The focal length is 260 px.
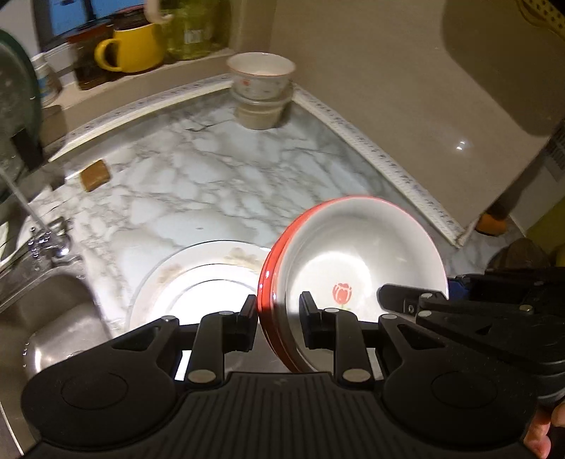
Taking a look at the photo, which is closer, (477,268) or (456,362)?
(456,362)

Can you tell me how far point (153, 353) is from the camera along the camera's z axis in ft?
0.213

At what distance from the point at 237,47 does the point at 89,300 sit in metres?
0.534

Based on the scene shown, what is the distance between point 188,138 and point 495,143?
1.555 ft

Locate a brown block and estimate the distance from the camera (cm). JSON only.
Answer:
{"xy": [94, 175], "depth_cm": 34.0}

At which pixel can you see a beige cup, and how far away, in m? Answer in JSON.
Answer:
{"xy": [261, 90], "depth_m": 0.381}

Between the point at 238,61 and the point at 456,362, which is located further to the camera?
the point at 238,61

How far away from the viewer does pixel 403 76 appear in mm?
286

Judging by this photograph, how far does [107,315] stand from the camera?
0.844 feet

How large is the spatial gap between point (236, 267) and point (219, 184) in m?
0.151

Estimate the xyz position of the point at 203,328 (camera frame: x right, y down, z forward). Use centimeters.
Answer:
(-2.7, 3.2, 8.6)

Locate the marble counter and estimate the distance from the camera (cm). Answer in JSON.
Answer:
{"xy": [219, 184], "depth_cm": 38.4}

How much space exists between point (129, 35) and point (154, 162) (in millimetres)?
220

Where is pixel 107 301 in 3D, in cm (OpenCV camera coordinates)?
(-20.9, 8.1, 26.5)

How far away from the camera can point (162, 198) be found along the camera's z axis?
35.5cm

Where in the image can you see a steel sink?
[46, 318]

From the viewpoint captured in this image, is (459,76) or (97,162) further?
(97,162)

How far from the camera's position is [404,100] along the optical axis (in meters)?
0.307

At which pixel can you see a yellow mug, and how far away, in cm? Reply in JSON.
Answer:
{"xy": [134, 48], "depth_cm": 28.3}

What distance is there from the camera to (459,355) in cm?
5.9

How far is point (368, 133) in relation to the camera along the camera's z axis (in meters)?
0.391

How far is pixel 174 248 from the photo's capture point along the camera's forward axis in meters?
0.319
